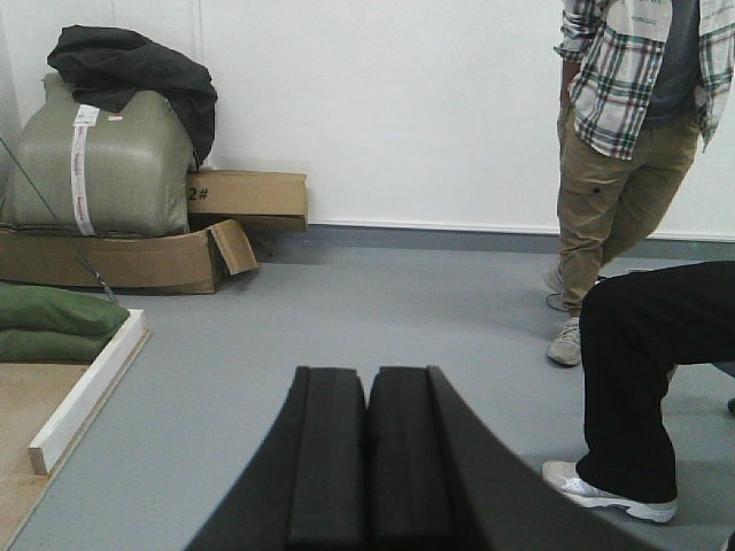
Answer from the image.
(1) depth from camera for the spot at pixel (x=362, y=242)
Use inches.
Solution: approx. 107.9 in
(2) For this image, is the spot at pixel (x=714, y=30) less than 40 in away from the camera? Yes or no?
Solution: no
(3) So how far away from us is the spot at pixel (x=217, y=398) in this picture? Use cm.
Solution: approx. 161.5 cm
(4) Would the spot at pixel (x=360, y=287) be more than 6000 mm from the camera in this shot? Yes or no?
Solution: no
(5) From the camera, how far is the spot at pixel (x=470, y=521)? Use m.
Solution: approx. 0.073 m
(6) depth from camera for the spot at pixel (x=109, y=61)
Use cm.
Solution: approx. 211.5 cm
